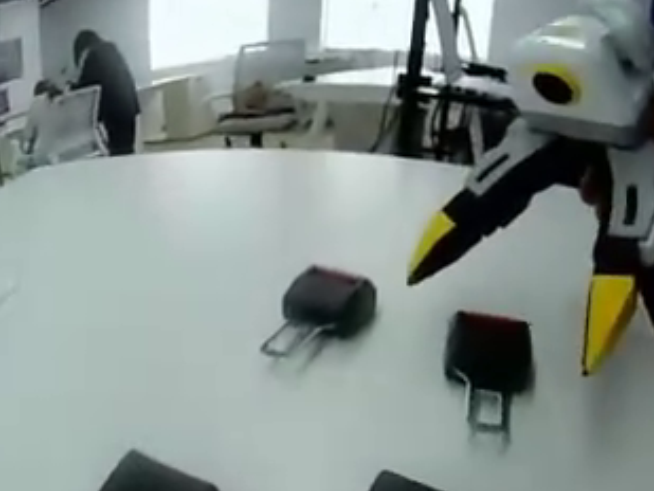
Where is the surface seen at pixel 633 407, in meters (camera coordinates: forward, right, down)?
(0.209, 0.182, 0.086)

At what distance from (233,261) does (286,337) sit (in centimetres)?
12.7

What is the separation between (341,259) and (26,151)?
11.190 feet

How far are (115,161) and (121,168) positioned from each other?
88 mm

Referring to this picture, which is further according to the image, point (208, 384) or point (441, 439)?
point (208, 384)

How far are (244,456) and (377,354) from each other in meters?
0.10

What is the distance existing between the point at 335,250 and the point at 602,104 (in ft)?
0.83

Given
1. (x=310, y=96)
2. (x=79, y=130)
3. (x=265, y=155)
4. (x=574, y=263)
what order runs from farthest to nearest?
1. (x=79, y=130)
2. (x=310, y=96)
3. (x=265, y=155)
4. (x=574, y=263)

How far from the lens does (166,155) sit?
32.85 inches

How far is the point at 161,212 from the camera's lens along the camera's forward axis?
0.52 metres

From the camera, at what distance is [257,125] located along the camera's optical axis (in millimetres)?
2856

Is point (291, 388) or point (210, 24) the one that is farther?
point (210, 24)

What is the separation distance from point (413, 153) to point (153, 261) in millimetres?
838

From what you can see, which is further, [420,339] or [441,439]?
[420,339]

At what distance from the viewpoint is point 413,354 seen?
262 mm

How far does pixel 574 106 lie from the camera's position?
20.9cm

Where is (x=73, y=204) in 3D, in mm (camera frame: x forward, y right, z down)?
(613, -385, -86)

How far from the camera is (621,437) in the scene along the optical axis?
0.624ft

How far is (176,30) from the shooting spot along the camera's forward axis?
4.79m

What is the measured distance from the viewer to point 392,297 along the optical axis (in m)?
0.33

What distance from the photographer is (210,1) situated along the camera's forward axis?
4571 millimetres

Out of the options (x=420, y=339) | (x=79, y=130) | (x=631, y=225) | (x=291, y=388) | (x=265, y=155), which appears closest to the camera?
(x=631, y=225)

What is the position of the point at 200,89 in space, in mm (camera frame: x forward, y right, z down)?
(4083, -1223, -1553)
